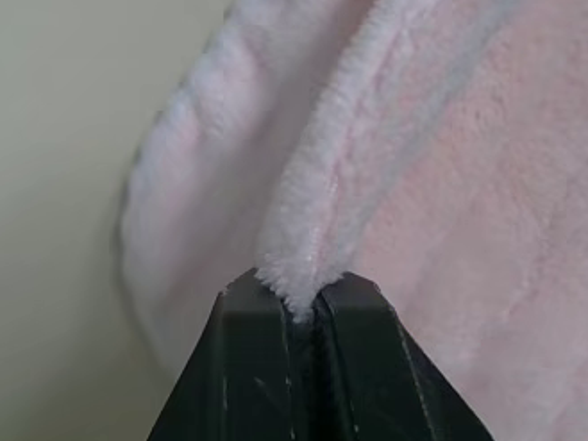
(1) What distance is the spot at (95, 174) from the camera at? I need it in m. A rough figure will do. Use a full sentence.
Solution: In this image, the depth of the spot at (95, 174) is roughly 0.16 metres.
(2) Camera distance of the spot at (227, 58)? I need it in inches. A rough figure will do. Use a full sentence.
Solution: Looking through the camera, the spot at (227, 58) is about 6 inches away.
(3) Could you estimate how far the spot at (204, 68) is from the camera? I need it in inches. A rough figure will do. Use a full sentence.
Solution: The spot at (204, 68) sits 6 inches from the camera.
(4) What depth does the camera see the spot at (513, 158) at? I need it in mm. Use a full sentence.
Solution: From the viewpoint of this photo, the spot at (513, 158) is 129 millimetres away.
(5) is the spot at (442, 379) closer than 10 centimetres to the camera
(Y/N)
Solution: Y.
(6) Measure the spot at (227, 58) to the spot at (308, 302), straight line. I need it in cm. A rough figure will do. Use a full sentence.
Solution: Going straight from the spot at (227, 58) to the spot at (308, 302) covers 9 centimetres.
